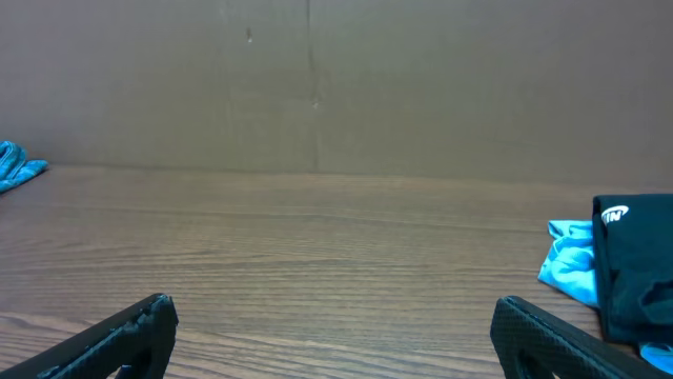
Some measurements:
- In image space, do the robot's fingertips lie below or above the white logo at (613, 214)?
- The robot's fingertips appear below the white logo at (613, 214) in the picture.
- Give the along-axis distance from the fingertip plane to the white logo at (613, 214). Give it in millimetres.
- 239 millimetres or so.
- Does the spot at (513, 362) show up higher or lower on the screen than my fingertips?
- The spot at (513, 362) is lower in the picture.
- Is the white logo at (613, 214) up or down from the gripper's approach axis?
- Go down.
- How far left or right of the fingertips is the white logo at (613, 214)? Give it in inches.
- Around 11.4 inches right.
